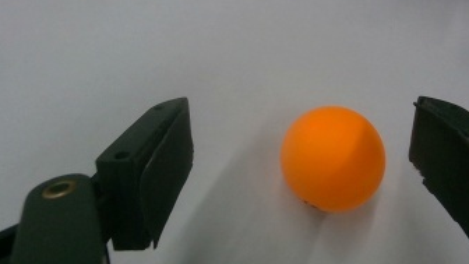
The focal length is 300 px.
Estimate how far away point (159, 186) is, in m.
0.074
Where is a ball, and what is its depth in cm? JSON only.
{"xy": [334, 159], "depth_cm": 10.5}
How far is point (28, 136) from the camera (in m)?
0.134
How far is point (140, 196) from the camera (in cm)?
6.5
